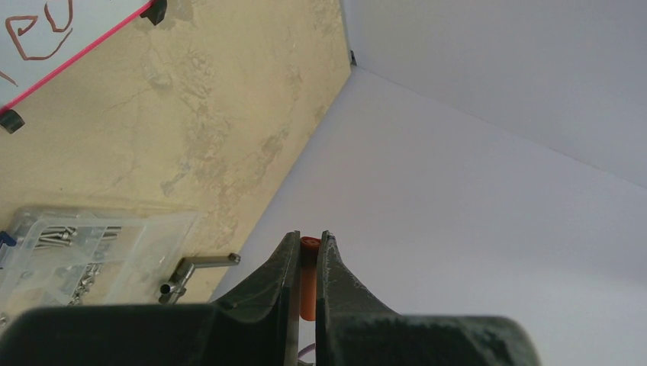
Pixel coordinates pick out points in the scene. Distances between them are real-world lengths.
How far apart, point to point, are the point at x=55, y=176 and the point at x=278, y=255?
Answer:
0.329 m
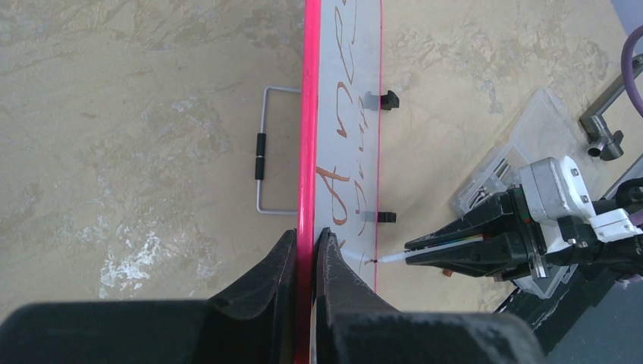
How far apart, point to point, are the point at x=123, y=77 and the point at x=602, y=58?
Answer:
0.760 m
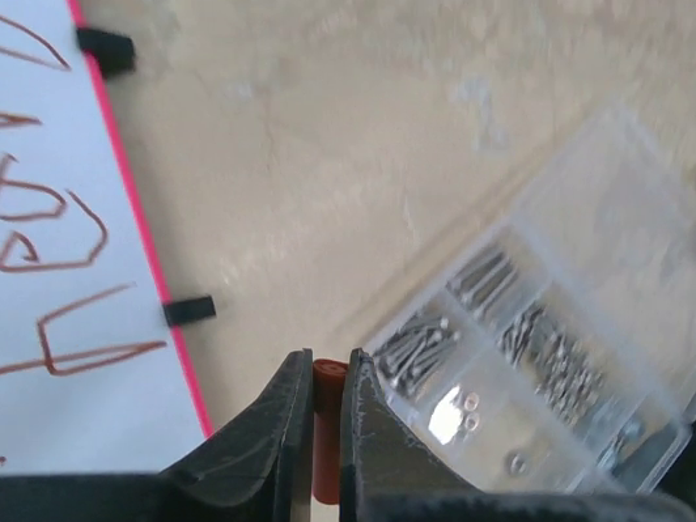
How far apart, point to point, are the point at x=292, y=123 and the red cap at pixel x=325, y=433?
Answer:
0.265 m
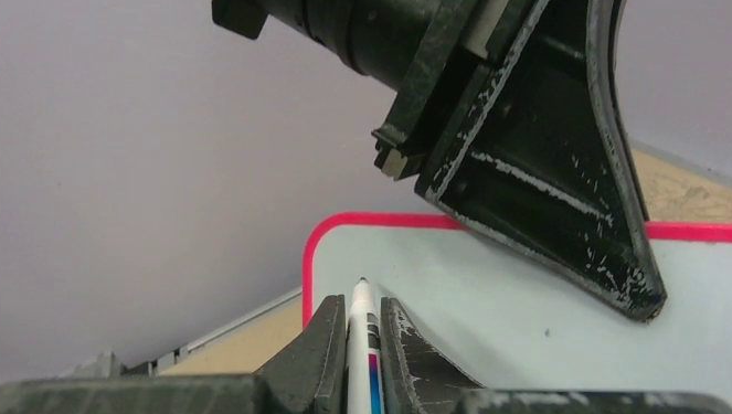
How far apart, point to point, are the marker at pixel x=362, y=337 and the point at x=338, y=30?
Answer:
0.108 m
